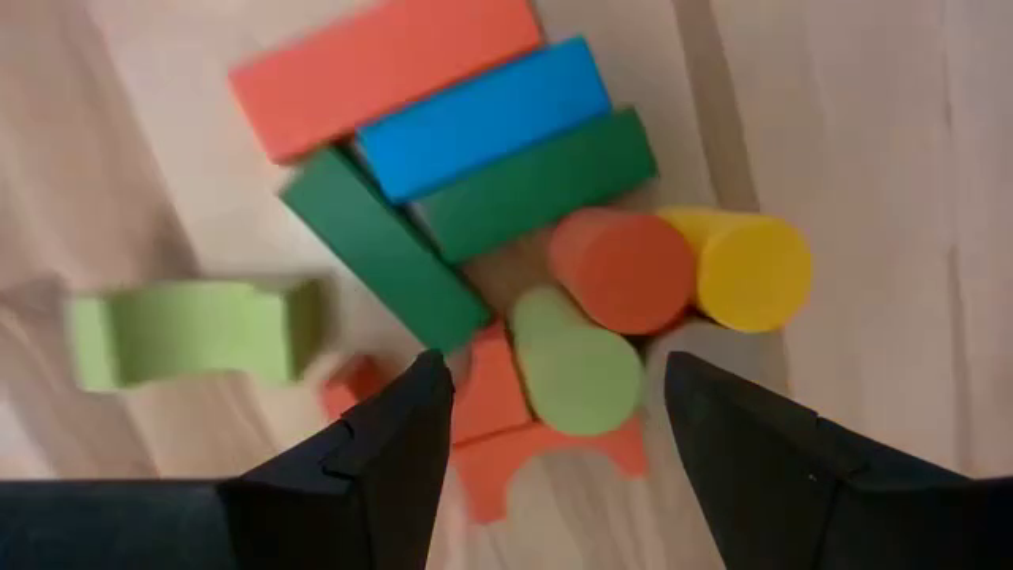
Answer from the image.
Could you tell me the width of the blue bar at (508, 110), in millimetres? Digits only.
25
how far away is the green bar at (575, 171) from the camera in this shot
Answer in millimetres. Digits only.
165
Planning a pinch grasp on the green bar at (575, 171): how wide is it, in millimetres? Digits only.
24
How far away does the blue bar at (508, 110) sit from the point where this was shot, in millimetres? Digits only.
160
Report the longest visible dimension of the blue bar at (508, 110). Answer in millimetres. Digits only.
77
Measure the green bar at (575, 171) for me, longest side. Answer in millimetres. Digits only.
76
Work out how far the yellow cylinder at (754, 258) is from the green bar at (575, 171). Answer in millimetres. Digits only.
64
